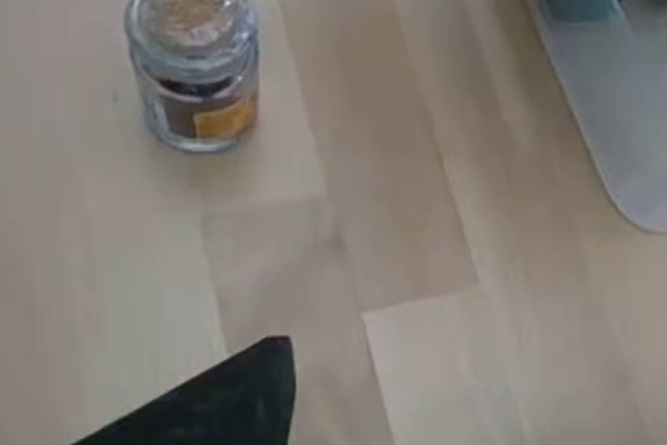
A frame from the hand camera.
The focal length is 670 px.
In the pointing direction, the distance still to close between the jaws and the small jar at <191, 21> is 4.6 in.
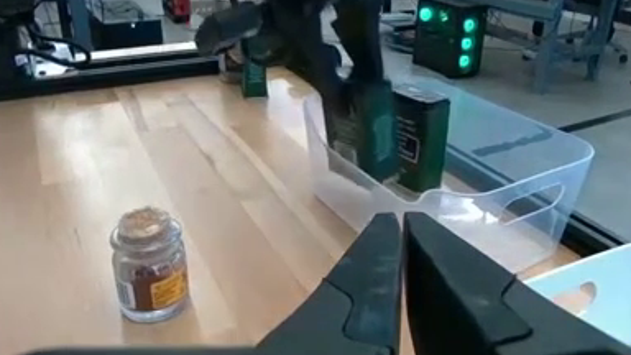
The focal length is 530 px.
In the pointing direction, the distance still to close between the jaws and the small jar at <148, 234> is 6.5 in.
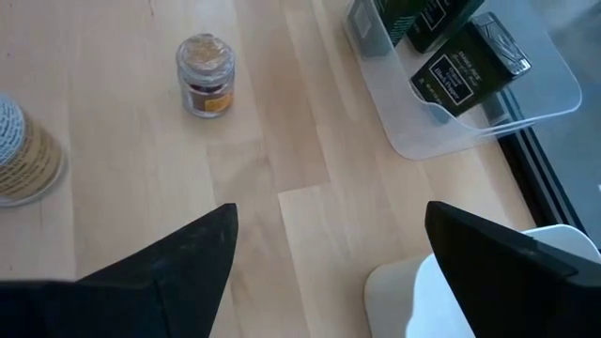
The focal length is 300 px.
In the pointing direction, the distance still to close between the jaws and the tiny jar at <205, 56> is 4.7 in.
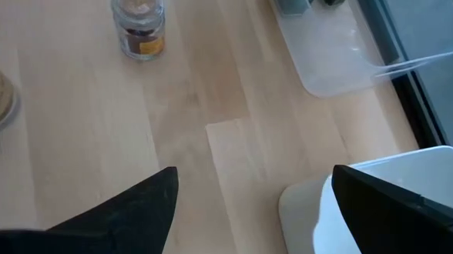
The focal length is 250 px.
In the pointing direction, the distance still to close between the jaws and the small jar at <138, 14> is 4.3 in.
